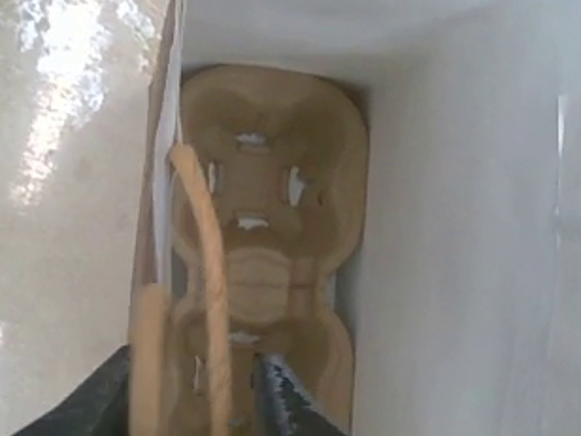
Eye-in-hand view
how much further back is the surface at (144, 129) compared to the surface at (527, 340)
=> 0.165m
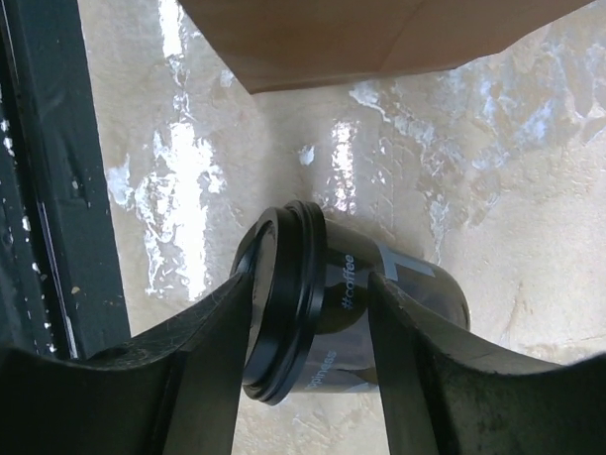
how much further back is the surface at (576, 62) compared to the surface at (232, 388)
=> 0.102m
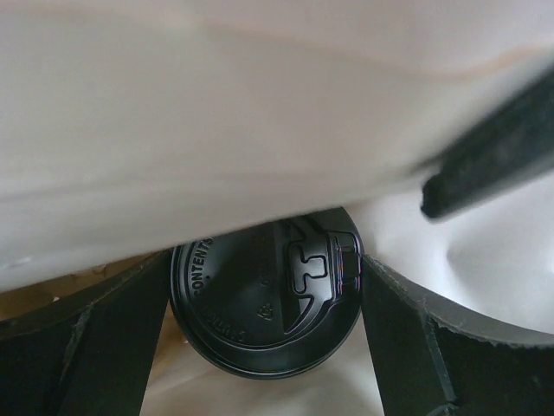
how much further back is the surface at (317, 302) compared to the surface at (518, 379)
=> 0.088m
